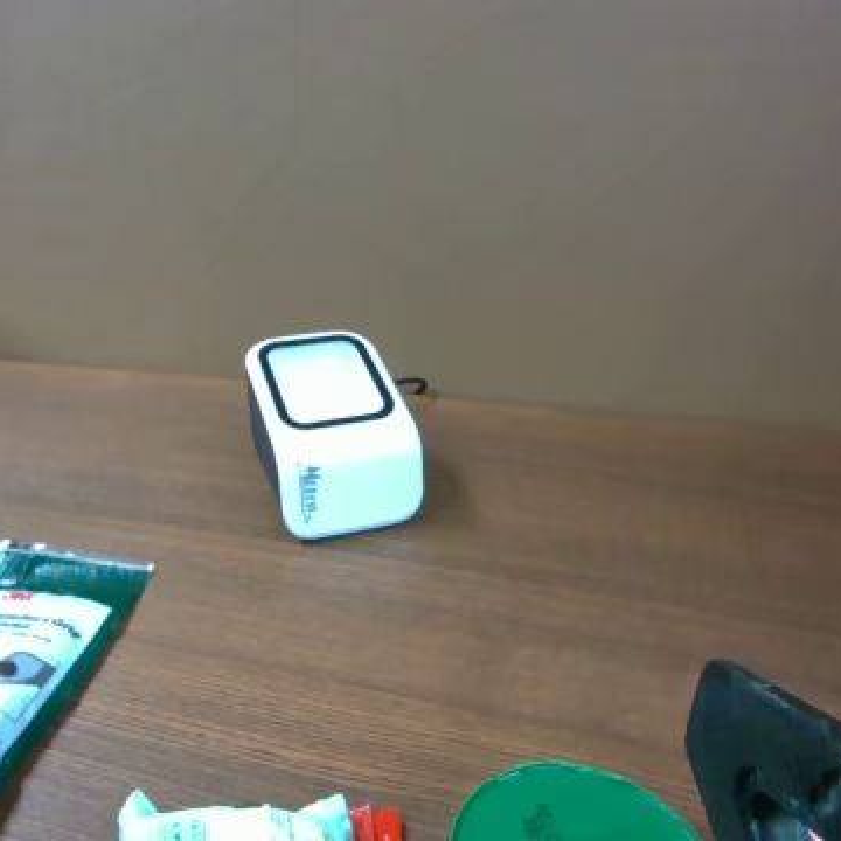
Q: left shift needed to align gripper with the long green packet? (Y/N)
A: Y
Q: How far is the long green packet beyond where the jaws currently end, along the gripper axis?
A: 230 mm
